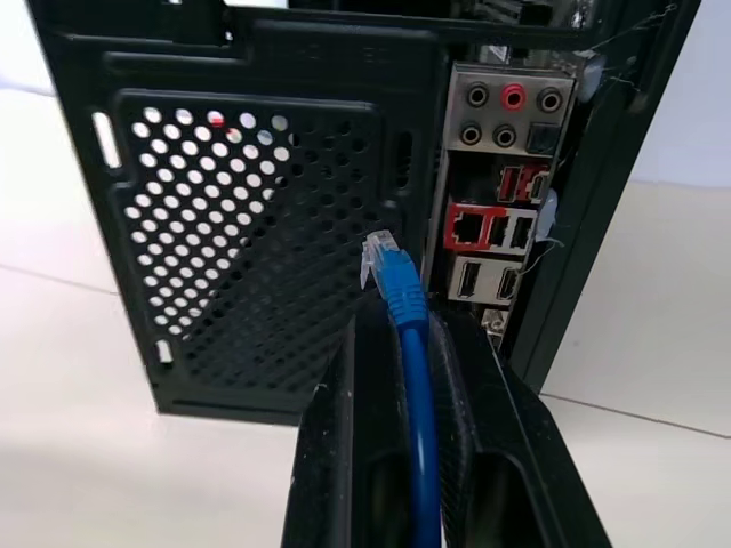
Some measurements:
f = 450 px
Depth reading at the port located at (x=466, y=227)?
0.164 meters
